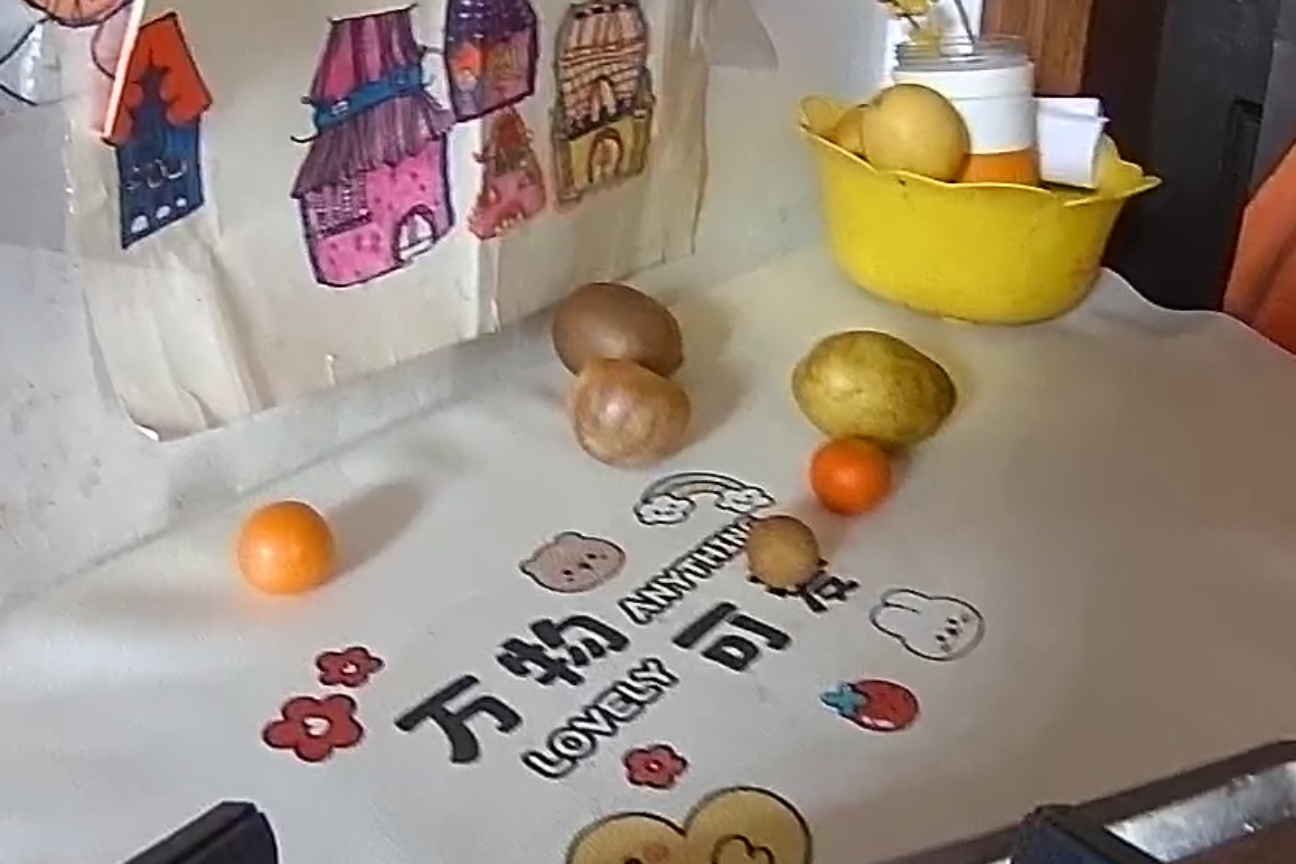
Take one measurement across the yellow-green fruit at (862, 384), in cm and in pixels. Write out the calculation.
Physical size ≈ 7.4 cm
Edge pixels: (795, 369), (952, 406)
Size in the image = √((952 - 795)² + (406 - 369)²) = 161 px
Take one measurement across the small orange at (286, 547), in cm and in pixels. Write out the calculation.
Physical size ≈ 3.6 cm
Edge pixels: (236, 547), (334, 547)
Size in the image = 334 - 236 = 98 px
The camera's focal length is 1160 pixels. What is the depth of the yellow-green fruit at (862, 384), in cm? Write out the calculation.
Depth = focal length × physical size / size in the image = 1160 × 7.4 / 161 = 53.3 cm
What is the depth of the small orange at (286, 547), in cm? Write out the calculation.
Depth = focal length × physical size / size in the image = 1160 × 3.6 / 98 = 42.6 cm
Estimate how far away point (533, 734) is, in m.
0.357
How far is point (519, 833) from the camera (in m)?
0.320
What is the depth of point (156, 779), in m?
0.325
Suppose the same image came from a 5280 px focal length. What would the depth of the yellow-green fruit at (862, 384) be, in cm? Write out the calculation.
Depth = focal length × physical size / size in the image = 5280 × 7.4 / 161 = 242.7 cm
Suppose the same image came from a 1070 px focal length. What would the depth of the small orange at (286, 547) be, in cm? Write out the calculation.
Depth = focal length × physical size / size in the image = 1070 × 3.6 / 98 = 39.3 cm
